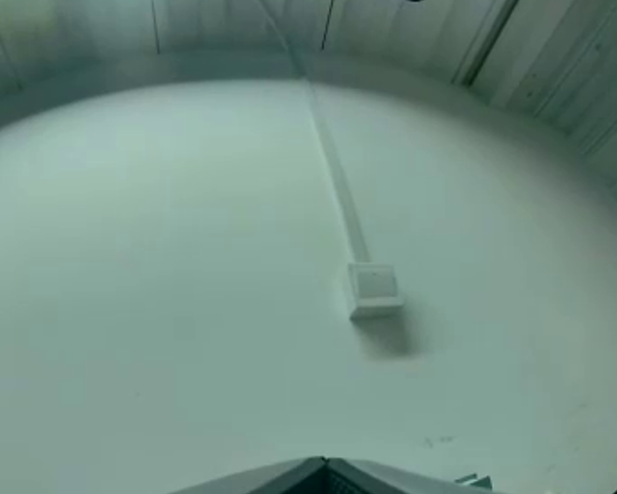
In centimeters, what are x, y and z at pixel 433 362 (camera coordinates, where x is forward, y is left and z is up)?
(40.2, -21.1, -18.6)

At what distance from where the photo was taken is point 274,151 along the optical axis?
0.664 meters

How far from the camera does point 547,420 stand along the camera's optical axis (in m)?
0.356

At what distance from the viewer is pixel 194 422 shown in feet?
0.997

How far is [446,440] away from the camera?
324mm

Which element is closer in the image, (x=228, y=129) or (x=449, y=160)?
(x=228, y=129)

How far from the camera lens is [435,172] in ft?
2.389

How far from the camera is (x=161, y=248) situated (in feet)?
1.524

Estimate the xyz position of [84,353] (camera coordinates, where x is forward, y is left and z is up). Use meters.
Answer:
(0.336, 0.352, -0.143)

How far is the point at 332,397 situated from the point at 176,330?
10.09 inches

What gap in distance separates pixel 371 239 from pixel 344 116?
0.471 m

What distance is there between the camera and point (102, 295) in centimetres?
39.7

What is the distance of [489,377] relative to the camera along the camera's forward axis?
39.8 cm

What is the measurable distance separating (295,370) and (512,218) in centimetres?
74.3

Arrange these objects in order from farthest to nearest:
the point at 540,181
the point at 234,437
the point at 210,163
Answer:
1. the point at 540,181
2. the point at 210,163
3. the point at 234,437

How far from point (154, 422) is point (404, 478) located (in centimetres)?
37.3

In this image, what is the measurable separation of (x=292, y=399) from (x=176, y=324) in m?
0.210

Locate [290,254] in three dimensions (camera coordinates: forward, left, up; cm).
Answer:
(49.0, 3.2, -1.2)

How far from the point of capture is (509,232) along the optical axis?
0.651m

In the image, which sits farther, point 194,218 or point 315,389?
point 194,218

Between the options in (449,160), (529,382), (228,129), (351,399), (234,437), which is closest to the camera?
(234,437)

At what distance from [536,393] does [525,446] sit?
0.114 meters

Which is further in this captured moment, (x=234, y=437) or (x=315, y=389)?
(x=315, y=389)
